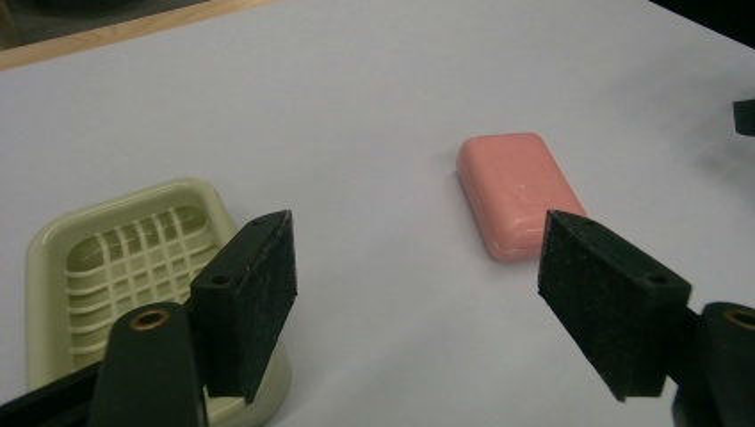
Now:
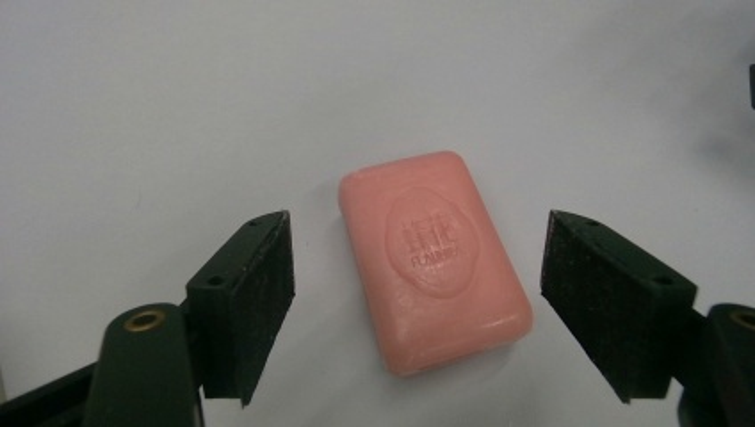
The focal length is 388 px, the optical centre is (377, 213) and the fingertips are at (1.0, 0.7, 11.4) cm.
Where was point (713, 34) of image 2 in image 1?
[708, 90]
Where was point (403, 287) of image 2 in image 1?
[510, 199]
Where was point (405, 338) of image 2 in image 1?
[510, 228]
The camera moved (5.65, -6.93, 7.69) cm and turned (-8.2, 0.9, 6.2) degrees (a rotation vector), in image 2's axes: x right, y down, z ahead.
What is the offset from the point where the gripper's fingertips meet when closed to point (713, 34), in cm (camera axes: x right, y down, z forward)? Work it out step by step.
Match in image 1: (708, 90)
Lens distortion: small
Without the rotation = (708, 90) rotated by (8.2, -0.9, -6.2) degrees = (700, -10)
Parallax in y = -10 - 34 = -44 px
Pixels from centre = -10 - 213 = -223 px
Depth = (focal length × move down - pixels from centre × move ahead) / parallax = (388 × (-6.93) - (-223) × 7.69) / (-44) = (-2688.84 - (-1714.87)) / (-44) = -973.97 / (-44) = 22.1 cm
Right of the camera ≈ 19.3 cm
Down from the camera ≈ -10.3 cm
From the fingertips = (right, down, depth) - fingertips = (19.3, -10.3, 22.1) - (1.0, 0.7, 11.4) = (18.3, -11.0, 10.7) cm
Is that point where the fingertips would close? no
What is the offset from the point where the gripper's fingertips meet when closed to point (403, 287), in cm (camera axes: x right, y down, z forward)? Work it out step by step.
Match in image 1: (510, 199)
Lens distortion: small
Without the rotation = (510, 199) rotated by (8.2, -0.9, -6.2) degrees = (500, 129)
Parallax in y = 129 - 287 = -158 px
Pixels from centre = 129 - 213 = -84 px
Depth = (focal length × move down - pixels from centre × move ahead) / parallax = (388 × (-6.93) - (-84) × 7.69) / (-158) = (-2688.84 - (-645.96)) / (-158) = -2042.88 / (-158) = 12.9 cm
Right of the camera = (x - centre x) × depth / focal length = (403 - 377) × 12.9 / 388 = 0.9 cm
Down from the camera = (y - centre y) × depth / focal length = (287 - 213) × 12.9 / 388 = 2.5 cm
From the fingertips = (right, down, depth) - fingertips = (0.9, 2.5, 12.9) - (1.0, 0.7, 11.4) = (-0.1, 1.8, 1.5) cm
Is that point where the fingertips would close? no
